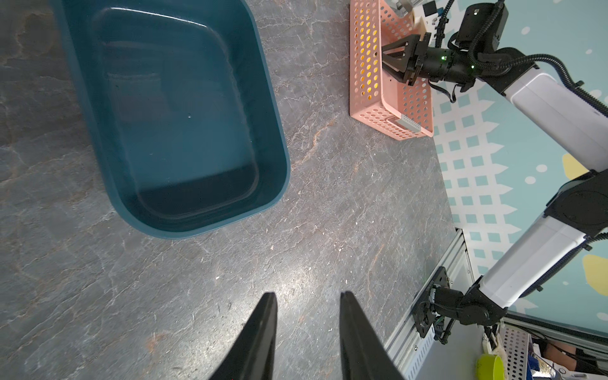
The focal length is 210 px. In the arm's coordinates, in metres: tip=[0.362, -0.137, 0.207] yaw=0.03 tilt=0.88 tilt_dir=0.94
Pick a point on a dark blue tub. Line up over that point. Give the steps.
Dark blue tub: at (269, 99)
Spot straight below the gripper: (204, 257)
Gap right in the image ≈ 0.042 m
Gap up in the image ≈ 0.172 m
Image right, in the arm's axes = (cos(yaw), sin(yaw)) = (cos(0.03), sin(0.03)) = (1.000, 0.030)
Image up, in the arm's axes = (-sin(yaw), cos(yaw)) = (-0.030, 1.000)
Move = gap right × image right + gap up × image up = 0.042 × (1.000, 0.030) + 0.172 × (-0.030, 1.000) = (0.037, 0.173) m
Goal = tip + move = (0.362, -0.137) + (0.037, 0.173) = (0.399, 0.036) m
Distance to move = √(0.037² + 0.173²) = 0.177 m
Lined up before moving (within 0.02 m)? 0.177 ≥ 0.02, so no
